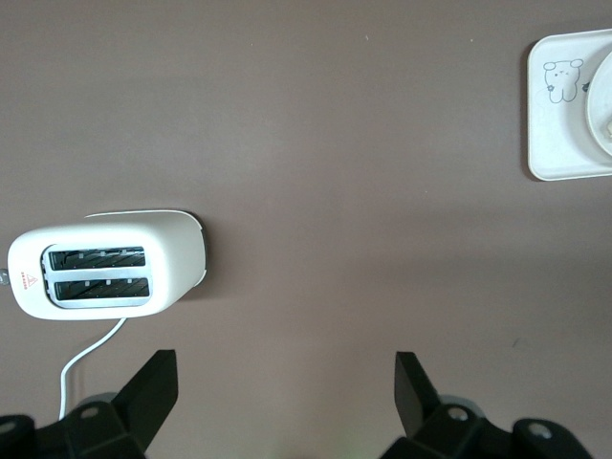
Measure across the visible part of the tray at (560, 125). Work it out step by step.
Real span ≈ 22.0 cm
Edges: (569, 33), (569, 178)
Span in pixels = 178 - 33 = 145 px
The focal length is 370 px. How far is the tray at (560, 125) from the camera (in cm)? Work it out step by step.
Distance from the camera = focal length * real span / span in pixels = 370 * 22.0 / 145 = 56.1 cm
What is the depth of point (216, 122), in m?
0.603
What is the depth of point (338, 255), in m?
0.633
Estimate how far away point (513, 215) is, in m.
0.614
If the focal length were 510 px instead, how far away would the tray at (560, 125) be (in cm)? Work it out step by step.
Distance from the camera = focal length * real span / span in pixels = 510 * 22.0 / 145 = 77.4 cm
